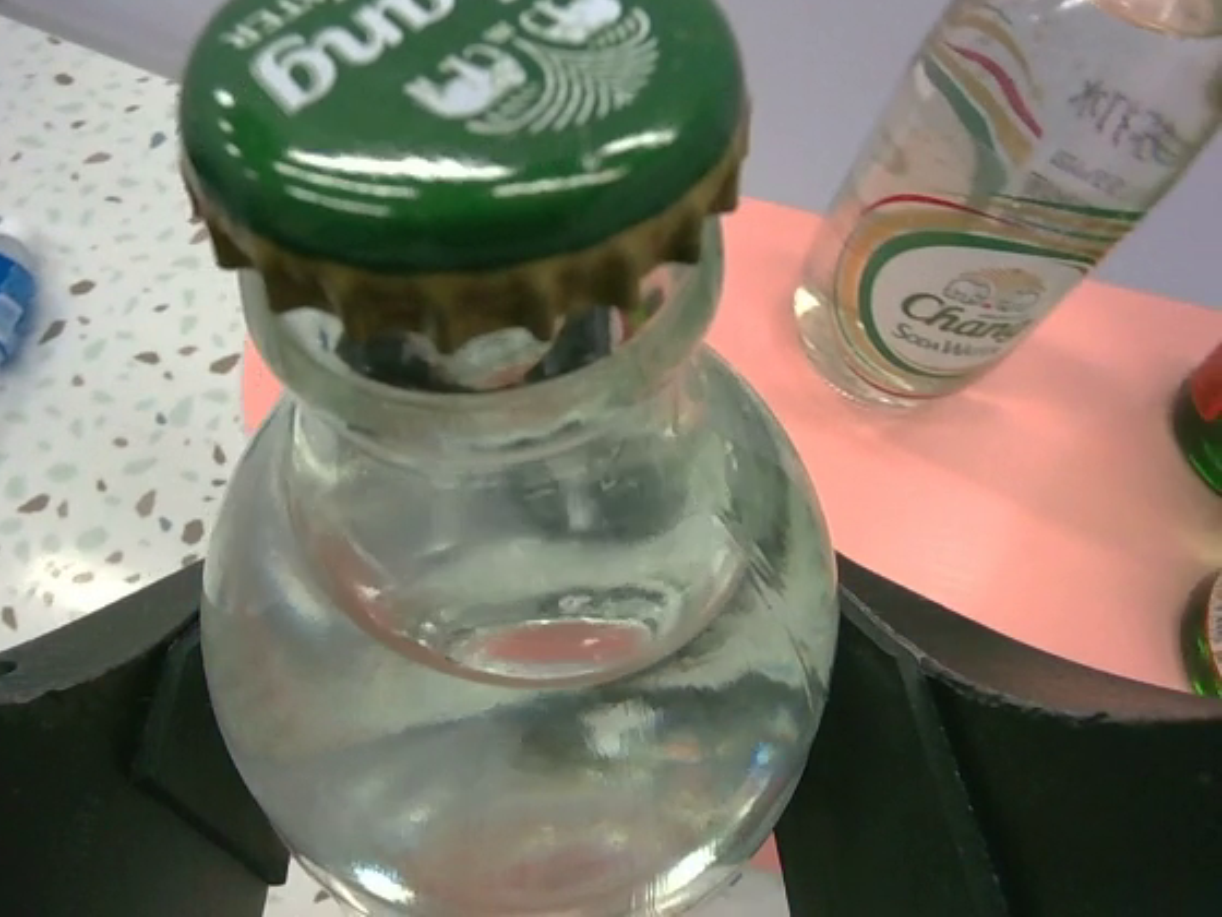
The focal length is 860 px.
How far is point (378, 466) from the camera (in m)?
0.073
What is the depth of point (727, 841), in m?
0.088
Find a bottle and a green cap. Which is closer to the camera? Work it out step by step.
Bottle: at (1059, 97), depth ≈ 17.2 cm
Green cap: at (472, 92), depth ≈ 5.6 cm
Compare the depths: 5.6 < 17.2
Closer to the camera: green cap
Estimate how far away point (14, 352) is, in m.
0.646
